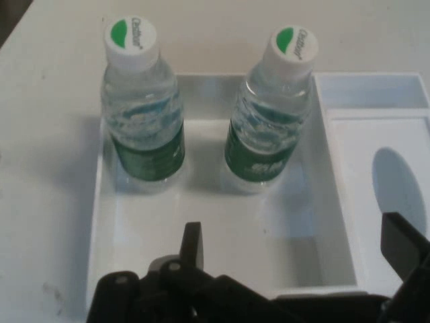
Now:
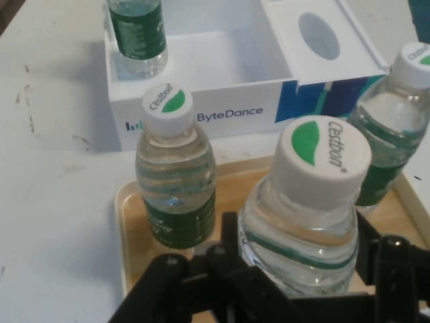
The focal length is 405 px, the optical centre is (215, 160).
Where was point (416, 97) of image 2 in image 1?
out of view
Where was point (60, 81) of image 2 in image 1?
[39, 183]
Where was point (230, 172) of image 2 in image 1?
out of view
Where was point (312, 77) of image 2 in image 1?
[383, 278]
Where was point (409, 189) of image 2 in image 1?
out of view
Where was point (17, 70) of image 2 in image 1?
out of view
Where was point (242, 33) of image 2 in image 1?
hidden
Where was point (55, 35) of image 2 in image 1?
[42, 99]
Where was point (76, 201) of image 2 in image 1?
out of view
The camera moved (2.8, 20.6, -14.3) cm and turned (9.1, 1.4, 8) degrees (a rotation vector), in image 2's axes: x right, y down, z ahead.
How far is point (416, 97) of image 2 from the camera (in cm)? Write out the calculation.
In image 1: out of view, so can't triangulate
Depth by eye ~ 29.5 cm
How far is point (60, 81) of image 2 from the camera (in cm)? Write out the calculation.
In image 1: (39, 183)
Lens distortion: small
With the camera's turn undone = (39, 183) rotated by (-9.1, -1.4, -8) degrees = (32, 275)
Parallax in y = 275 - 81 = 194 px
Pixels from centre = 275 - 160 = 115 px
Depth = (focal length * move down - pixels from centre * move ahead) / parallax = (405 * 20.6 - 115 * (-14.3)) / 194 = (8343 - (-1644.5)) / 194 = 9987.5 / 194 = 51.5 cm
